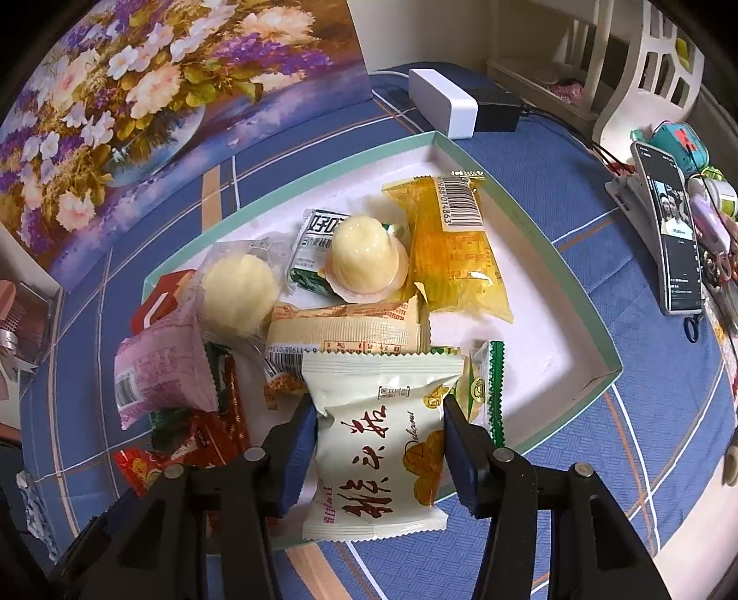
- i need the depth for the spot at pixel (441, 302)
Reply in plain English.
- Around 14.7 cm.
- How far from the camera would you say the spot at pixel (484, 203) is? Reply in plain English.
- Depth: 18.5 cm.
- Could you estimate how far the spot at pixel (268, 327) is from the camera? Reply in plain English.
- It's roughly 17.0 cm from the lens.
